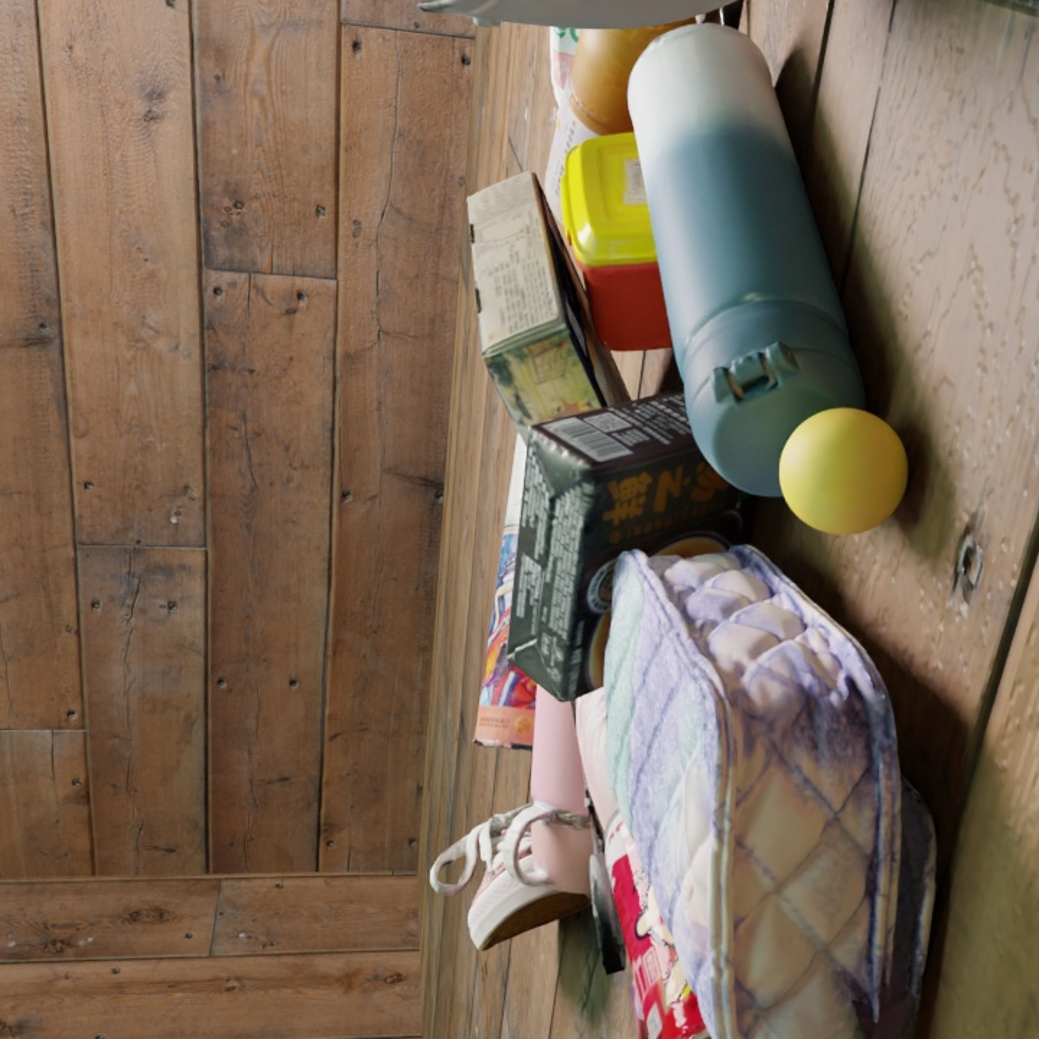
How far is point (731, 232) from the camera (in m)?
0.47
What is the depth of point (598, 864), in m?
0.72
